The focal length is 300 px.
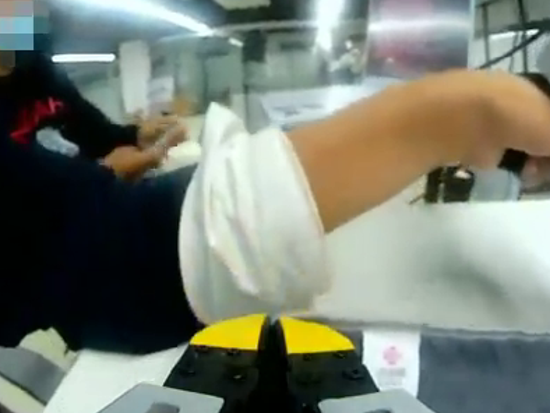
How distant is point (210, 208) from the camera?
14.5 centimetres

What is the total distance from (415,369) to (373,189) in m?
0.118

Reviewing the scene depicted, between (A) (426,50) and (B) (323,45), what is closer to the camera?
(A) (426,50)

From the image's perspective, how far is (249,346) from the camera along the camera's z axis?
0.297ft

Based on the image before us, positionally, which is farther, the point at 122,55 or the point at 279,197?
the point at 122,55

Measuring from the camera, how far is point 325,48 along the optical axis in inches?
164.54

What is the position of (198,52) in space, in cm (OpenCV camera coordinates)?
(-118.6, -241.2, 409.3)

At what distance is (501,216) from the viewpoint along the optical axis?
309mm

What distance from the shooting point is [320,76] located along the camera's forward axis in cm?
433.7

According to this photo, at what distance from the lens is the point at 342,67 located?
425.7cm

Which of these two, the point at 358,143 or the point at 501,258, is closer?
the point at 358,143

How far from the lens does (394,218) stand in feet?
1.098

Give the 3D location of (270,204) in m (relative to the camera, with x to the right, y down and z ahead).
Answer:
(-0.002, -0.001, 0.144)

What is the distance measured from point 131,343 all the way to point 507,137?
0.251 meters

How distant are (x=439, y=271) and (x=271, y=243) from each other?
0.182 metres

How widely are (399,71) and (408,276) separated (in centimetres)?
36.8

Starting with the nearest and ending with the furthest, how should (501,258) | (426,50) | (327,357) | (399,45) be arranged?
(327,357), (501,258), (426,50), (399,45)

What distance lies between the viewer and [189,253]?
147 mm

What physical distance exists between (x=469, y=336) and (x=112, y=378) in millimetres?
242

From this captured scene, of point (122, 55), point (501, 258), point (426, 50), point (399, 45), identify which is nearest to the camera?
point (501, 258)

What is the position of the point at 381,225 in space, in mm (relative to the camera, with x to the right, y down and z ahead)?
(122, 23, 324)

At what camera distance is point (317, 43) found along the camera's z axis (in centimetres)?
416.2

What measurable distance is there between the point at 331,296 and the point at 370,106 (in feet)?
0.485
